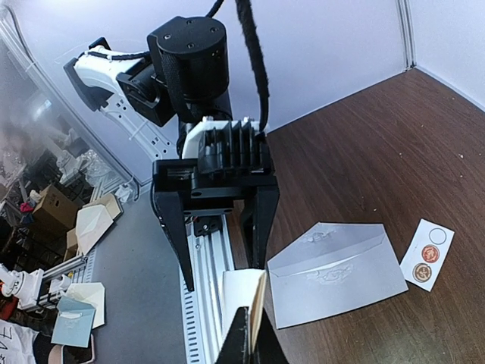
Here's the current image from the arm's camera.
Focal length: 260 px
If the hand sits mid-frame, which side of it, right or left, has less room to spare because of the envelope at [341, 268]?
Right
Suppose the picture is rotated 360 degrees. Which side of the gripper would the envelope then be on, right or left?
Right
